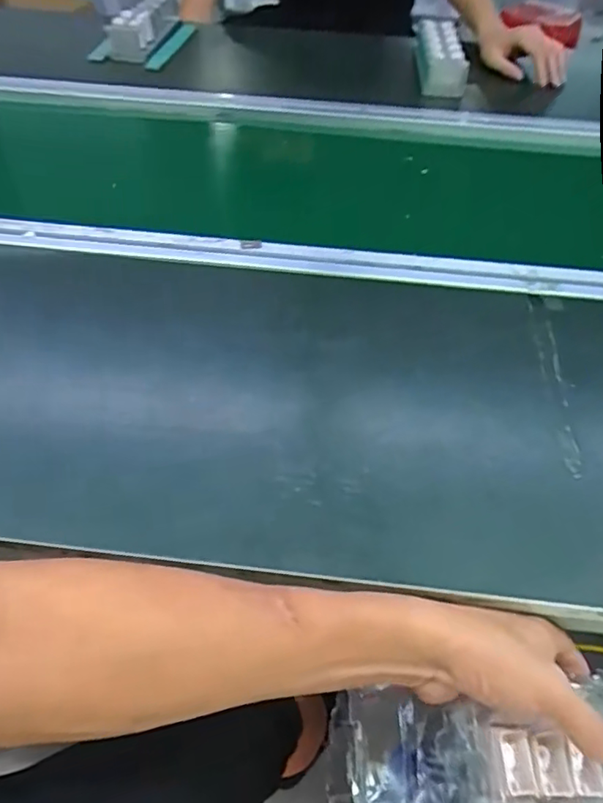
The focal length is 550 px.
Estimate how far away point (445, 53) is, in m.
0.81
